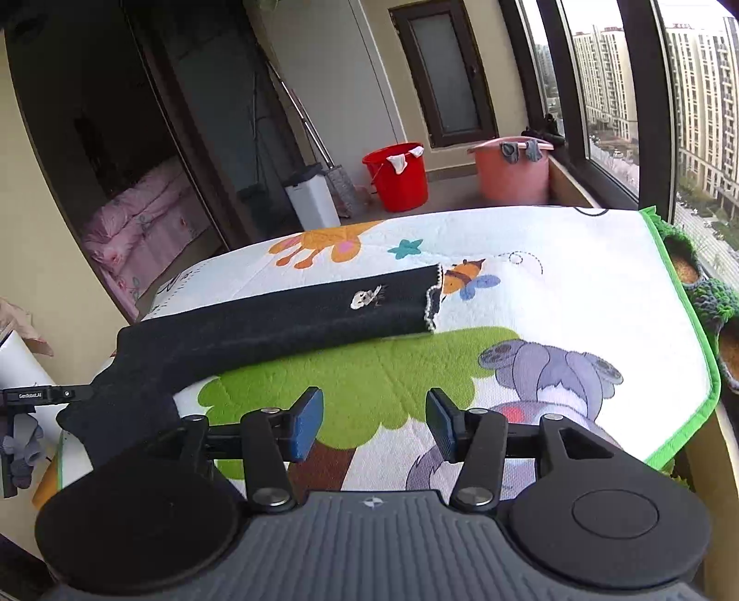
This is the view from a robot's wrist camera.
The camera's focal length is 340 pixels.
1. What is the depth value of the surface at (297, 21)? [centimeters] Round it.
150
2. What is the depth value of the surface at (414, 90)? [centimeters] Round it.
177
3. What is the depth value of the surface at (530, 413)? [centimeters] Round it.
20
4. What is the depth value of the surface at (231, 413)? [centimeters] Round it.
28
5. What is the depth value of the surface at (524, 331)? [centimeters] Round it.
26
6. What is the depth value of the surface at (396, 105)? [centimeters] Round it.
184
